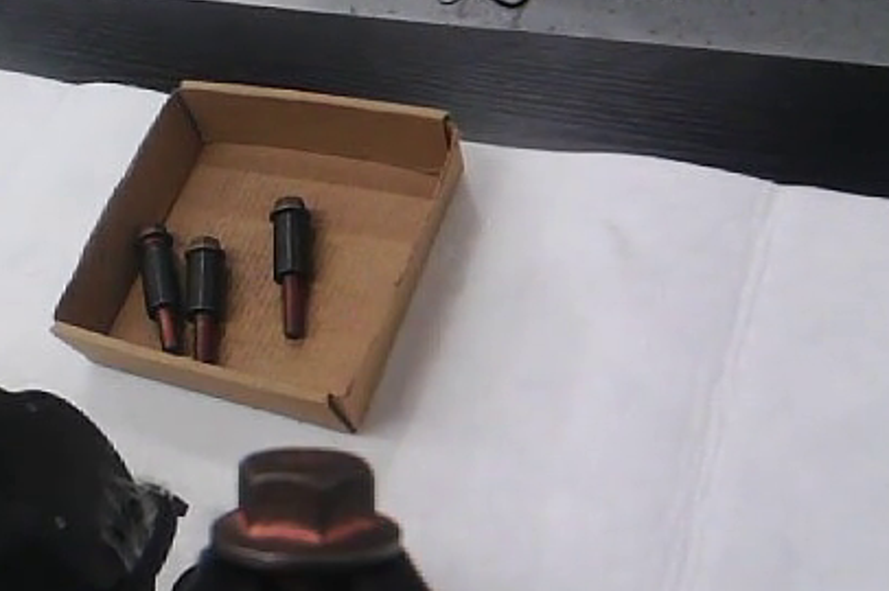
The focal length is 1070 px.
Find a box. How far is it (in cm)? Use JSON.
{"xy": [259, 178], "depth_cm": 57.1}
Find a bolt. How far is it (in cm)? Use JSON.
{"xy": [305, 511], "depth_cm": 10.7}
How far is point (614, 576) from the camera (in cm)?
42.2
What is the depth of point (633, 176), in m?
0.50
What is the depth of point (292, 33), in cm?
62.2
